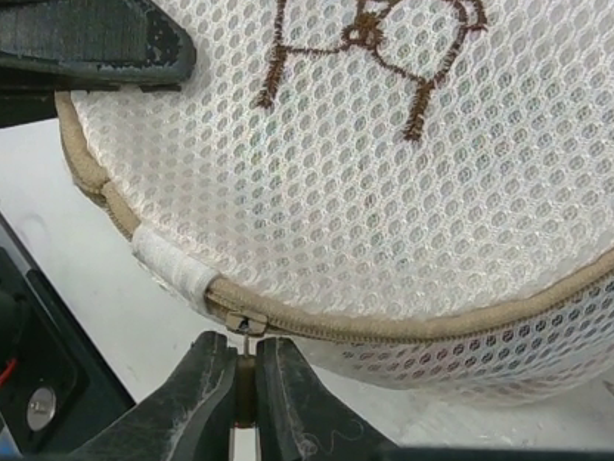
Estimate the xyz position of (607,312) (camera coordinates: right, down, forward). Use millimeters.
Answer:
(73, 20, 161)

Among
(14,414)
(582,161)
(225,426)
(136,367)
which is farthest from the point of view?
(14,414)

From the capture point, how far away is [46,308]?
449 mm

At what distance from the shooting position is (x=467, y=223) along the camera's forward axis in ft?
0.481

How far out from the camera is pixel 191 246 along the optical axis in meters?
0.153

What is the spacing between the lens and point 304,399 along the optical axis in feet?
0.324

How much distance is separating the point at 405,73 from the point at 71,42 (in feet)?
0.280

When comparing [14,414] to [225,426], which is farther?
[14,414]

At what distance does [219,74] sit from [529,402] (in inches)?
6.62

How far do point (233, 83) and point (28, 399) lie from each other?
13.31 inches

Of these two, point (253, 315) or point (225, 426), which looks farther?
point (253, 315)

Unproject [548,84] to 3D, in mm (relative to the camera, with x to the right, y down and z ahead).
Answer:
(53, -32, 148)

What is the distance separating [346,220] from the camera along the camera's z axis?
15.2 centimetres

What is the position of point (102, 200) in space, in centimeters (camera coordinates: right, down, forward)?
(-5.3, -0.8, 16.4)

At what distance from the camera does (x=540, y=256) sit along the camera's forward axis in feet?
0.462

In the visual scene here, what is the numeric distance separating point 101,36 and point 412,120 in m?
0.082

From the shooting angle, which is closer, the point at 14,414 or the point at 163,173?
the point at 163,173

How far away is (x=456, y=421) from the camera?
0.856 feet

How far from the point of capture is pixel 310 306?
0.145m

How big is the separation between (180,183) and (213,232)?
1.6cm

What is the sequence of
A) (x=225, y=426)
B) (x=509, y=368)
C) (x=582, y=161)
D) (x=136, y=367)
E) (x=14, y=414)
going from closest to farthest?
(x=225, y=426), (x=582, y=161), (x=509, y=368), (x=136, y=367), (x=14, y=414)

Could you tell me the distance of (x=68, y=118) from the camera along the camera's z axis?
16.7cm
